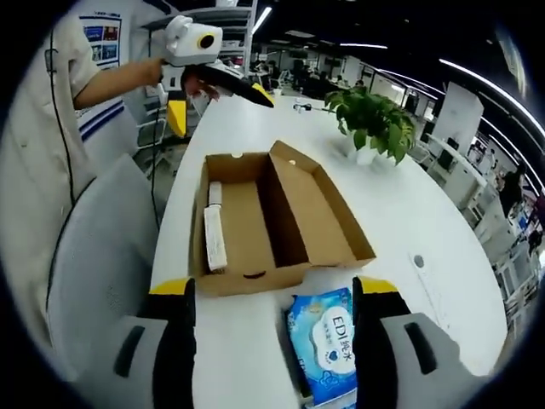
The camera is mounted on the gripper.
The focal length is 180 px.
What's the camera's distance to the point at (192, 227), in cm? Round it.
I'd estimate 35 cm.
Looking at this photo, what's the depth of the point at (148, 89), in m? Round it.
It's roughly 1.56 m from the lens.
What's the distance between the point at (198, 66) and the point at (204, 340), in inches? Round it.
Approximately 16 in.
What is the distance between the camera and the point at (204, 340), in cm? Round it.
I'd say 20 cm.
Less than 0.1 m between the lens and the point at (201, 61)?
No.
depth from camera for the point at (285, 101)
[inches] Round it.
Looks like 50 in.
